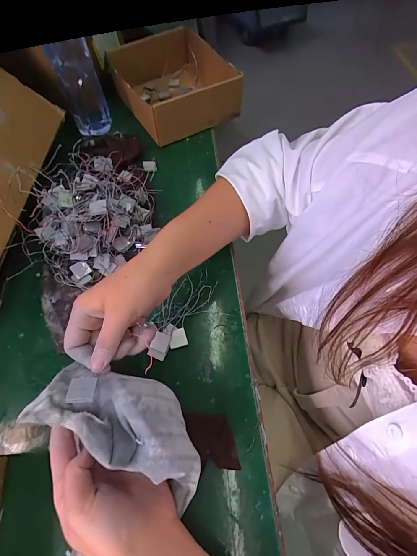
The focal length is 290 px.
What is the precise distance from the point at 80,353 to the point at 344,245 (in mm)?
263

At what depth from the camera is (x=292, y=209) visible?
12.36 inches

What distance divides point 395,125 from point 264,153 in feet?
0.443

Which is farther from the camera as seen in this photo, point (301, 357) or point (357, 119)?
point (301, 357)

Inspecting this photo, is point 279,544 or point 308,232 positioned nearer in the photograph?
point 279,544

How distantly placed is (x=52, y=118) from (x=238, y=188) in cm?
31.3

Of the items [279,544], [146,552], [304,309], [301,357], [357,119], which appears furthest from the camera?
[301,357]

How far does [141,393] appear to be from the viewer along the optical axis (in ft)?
0.786

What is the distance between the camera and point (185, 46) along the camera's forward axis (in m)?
0.533

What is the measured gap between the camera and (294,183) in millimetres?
310

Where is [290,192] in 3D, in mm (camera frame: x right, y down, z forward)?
(90, -94, 316)

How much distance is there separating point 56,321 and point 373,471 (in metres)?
0.352

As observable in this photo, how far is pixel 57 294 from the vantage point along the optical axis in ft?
1.173

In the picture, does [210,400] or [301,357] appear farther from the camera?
[301,357]

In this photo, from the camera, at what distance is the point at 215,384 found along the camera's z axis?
30.8 centimetres

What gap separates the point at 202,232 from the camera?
0.966 ft

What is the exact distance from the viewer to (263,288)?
0.466m

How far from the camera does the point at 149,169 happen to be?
17.92 inches

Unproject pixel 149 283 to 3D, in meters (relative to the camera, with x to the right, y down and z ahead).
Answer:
(-0.050, 0.005, 0.245)

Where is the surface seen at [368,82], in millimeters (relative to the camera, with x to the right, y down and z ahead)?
(198, -241, 354)

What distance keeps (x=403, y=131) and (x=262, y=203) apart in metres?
0.144

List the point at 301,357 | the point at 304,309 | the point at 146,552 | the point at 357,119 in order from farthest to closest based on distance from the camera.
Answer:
the point at 301,357 → the point at 304,309 → the point at 357,119 → the point at 146,552

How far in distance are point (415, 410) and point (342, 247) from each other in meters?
0.148
